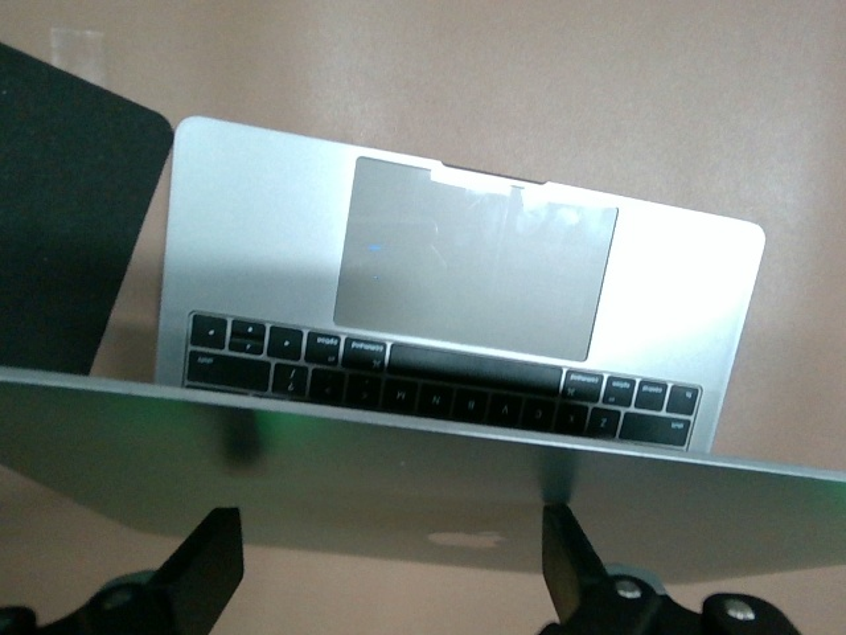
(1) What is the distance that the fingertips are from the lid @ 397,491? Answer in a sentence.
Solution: The Euclidean distance from the gripper fingertips to the lid @ 397,491 is 1.8 centimetres.
